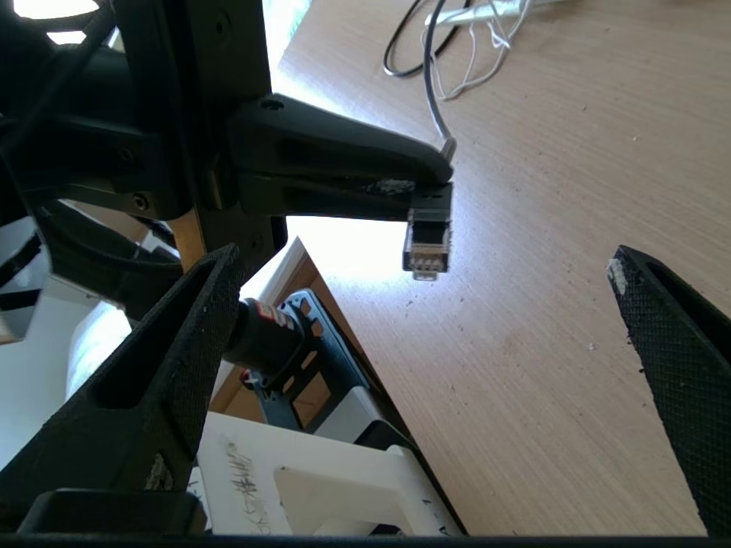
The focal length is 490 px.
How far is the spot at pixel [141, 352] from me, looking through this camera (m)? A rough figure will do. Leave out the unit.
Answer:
0.09
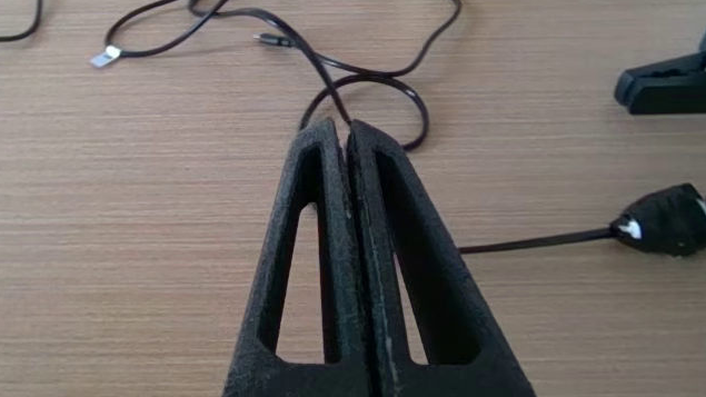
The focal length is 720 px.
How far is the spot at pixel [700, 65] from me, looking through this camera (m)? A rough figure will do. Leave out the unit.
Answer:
0.42
